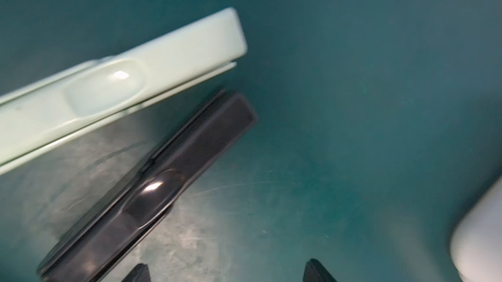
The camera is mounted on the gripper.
(1) How far is the pale green pliers at (85, 94) laterally from where the fingertips are (mm)?
Solution: Left: 61 mm.
(2) What is the projected distance from the fingertips to the black pliers at (153, 192) along the approach direction (mm)?
Solution: Roughly 24 mm.
(3) how much do i slide the jaws over and up or down so they're lined up on the black pliers at (153, 192)
In mm, please.
Solution: Left: 37 mm, up: 13 mm.
